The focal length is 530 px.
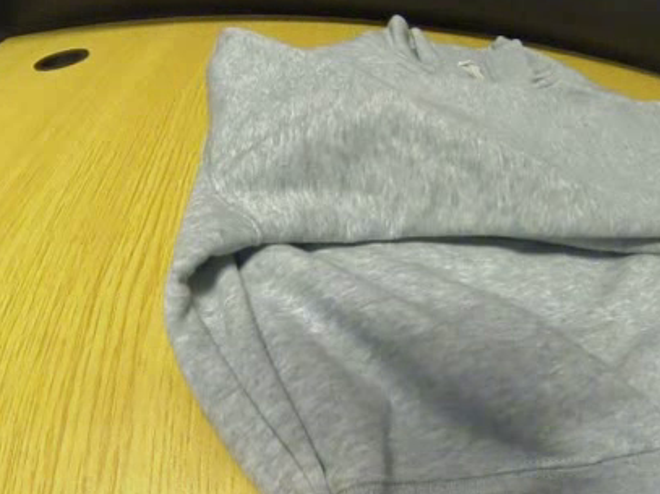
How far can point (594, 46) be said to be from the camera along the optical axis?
0.51 meters

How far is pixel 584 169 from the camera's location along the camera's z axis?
271mm

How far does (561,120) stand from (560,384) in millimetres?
231

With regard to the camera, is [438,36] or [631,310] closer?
[631,310]

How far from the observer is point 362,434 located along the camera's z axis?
14.5cm

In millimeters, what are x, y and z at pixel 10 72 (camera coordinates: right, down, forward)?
(-312, -209, 418)

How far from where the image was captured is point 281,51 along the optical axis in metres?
0.30

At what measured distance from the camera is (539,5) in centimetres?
48.0

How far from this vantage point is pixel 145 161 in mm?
277

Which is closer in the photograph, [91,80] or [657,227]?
[657,227]

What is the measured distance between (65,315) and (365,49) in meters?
0.32

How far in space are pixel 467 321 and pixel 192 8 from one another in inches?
20.10

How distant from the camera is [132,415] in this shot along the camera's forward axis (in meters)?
0.16

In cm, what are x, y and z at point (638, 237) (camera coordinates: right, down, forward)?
(14.9, -1.0, 22.2)

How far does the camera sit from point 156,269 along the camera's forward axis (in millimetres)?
211

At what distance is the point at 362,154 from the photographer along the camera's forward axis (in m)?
0.23

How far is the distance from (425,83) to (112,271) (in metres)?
0.25

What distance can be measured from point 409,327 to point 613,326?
0.09m

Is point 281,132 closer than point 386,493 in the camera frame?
No

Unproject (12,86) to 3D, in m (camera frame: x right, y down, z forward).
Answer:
(-0.285, -0.177, 0.389)

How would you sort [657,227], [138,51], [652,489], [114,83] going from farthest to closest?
1. [138,51]
2. [114,83]
3. [657,227]
4. [652,489]

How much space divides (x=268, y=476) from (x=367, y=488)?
0.03m

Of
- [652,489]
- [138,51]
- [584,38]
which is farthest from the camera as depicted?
[584,38]
